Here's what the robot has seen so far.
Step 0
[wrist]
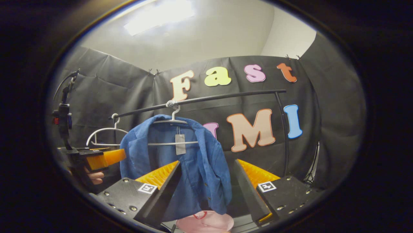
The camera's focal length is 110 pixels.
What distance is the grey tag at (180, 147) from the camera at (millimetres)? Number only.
400
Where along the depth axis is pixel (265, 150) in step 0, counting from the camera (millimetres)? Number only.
670
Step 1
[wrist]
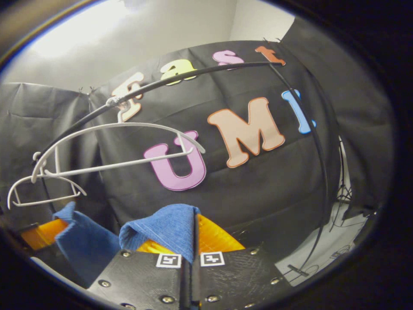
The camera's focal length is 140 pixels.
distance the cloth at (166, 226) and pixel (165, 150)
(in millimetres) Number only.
639
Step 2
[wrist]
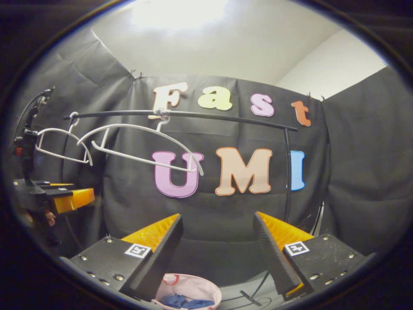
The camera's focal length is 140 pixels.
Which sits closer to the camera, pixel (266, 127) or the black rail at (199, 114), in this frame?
black rail at (199, 114)
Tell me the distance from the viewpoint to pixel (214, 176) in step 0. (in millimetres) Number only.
348
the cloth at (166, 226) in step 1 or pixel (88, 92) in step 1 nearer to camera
cloth at (166, 226) in step 1
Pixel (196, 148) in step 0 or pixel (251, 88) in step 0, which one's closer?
pixel (196, 148) in step 0
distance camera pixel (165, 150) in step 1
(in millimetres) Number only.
703
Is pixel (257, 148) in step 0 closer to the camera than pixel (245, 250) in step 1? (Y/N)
N
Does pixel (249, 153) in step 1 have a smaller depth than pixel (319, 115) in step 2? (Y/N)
Y
